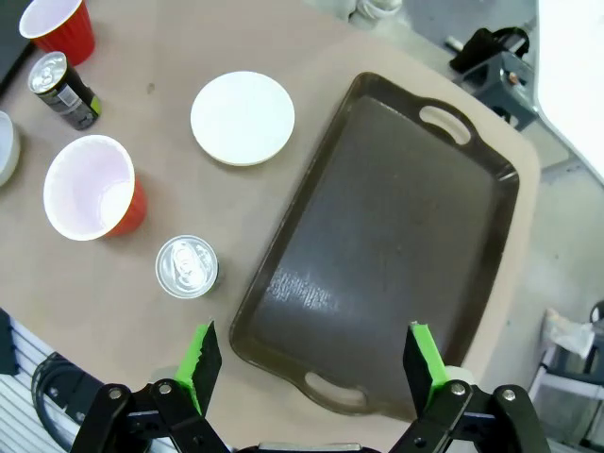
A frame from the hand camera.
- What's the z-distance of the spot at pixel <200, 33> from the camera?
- I'd say 0.401 m.
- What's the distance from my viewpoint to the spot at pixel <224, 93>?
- The spot at pixel <224, 93> sits about 0.376 m away.
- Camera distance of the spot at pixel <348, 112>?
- About 0.417 m.
